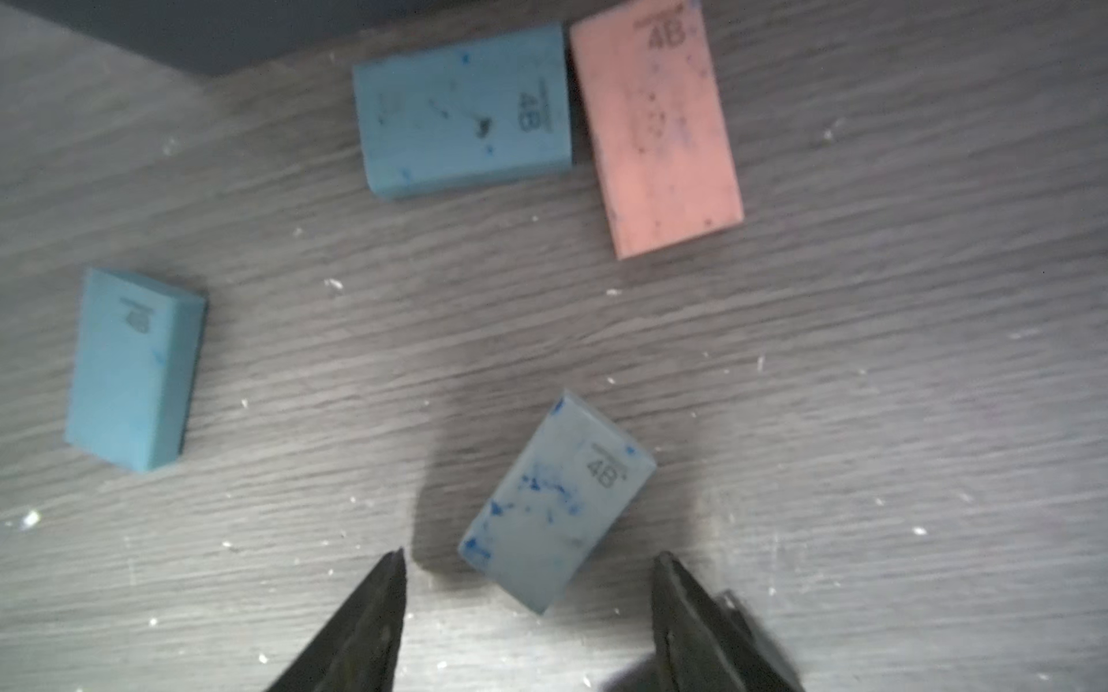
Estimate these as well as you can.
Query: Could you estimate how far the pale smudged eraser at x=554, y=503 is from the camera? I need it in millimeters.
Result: approx. 87 mm
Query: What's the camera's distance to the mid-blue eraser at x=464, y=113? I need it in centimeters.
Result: approx. 7.8 cm
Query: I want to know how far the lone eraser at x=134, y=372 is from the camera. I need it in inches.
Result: approx. 3.7 in
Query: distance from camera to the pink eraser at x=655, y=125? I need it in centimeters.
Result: approx. 7.5 cm
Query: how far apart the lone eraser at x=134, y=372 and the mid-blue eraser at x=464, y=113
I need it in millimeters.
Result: approx. 97 mm
